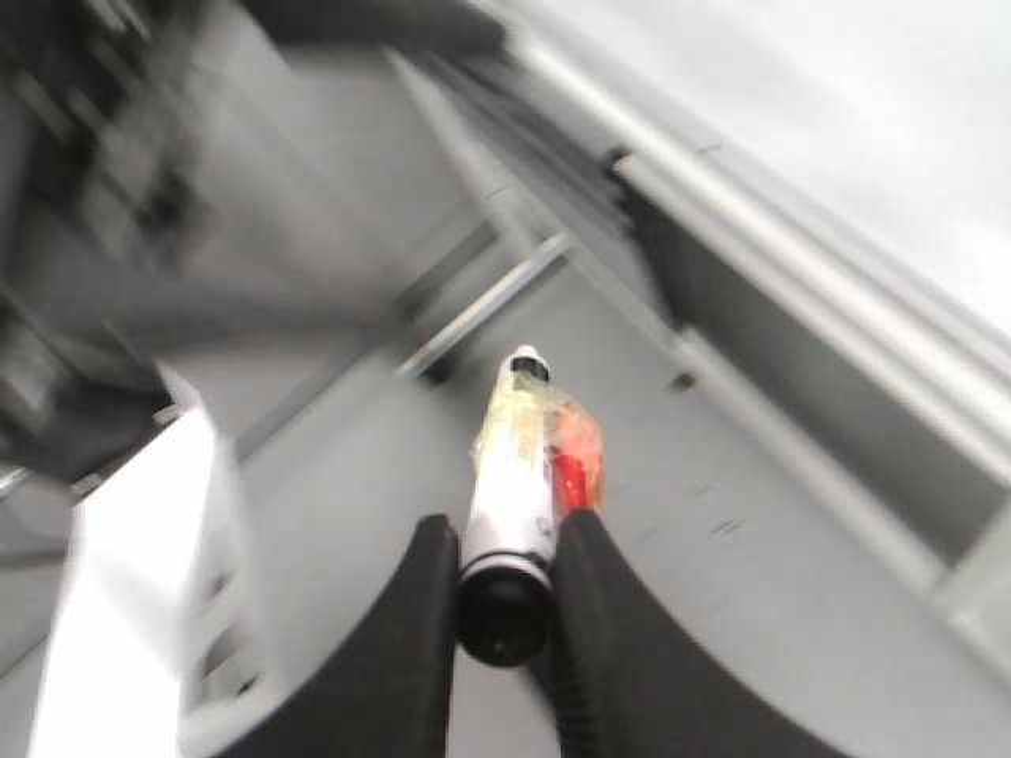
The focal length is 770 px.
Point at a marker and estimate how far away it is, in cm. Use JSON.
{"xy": [503, 608], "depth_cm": 9.9}
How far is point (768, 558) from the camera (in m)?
1.062
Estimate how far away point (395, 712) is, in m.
0.067
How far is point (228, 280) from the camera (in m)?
0.187
